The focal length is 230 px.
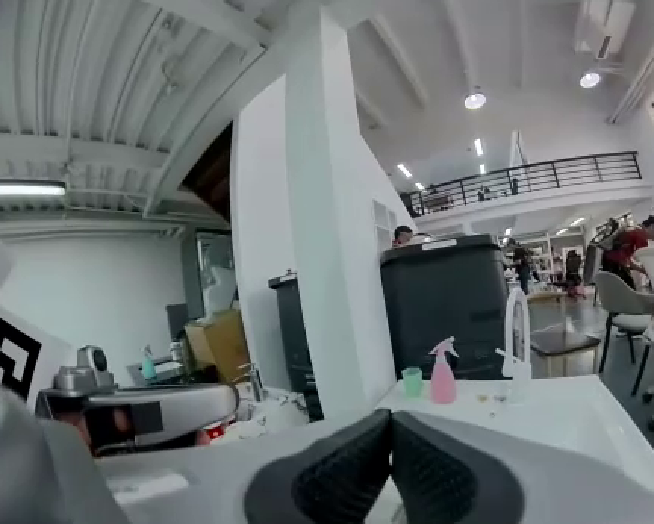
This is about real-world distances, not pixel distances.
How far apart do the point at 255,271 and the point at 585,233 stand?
726.0 centimetres

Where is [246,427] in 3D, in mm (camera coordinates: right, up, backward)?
(-290, -517, -632)

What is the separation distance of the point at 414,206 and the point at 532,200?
2.957m

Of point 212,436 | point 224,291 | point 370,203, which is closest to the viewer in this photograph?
point 212,436

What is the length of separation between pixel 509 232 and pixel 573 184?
6.651 ft

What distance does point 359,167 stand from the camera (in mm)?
916

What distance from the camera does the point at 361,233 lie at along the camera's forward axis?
0.826 m

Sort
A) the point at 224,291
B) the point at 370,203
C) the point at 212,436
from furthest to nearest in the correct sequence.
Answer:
the point at 224,291 > the point at 370,203 > the point at 212,436

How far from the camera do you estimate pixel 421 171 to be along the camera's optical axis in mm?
6093

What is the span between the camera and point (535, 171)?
4.039 m

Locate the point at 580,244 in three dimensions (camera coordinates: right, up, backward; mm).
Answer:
(6319, 770, -3667)

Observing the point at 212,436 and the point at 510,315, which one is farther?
the point at 212,436

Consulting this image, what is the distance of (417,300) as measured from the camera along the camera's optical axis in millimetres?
847

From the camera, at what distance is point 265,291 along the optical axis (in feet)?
5.124

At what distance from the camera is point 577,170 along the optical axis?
10.776 ft

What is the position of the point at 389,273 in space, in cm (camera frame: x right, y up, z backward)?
(26.0, -4.4, -93.1)

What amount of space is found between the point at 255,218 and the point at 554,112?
23.367 feet

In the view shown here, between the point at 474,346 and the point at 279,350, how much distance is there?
1231 millimetres

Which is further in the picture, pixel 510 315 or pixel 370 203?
pixel 370 203

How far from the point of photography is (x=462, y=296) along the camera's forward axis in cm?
76.6

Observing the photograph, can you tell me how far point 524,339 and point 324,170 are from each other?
2.658 feet

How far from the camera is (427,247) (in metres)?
0.794

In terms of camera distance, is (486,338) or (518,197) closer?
(486,338)
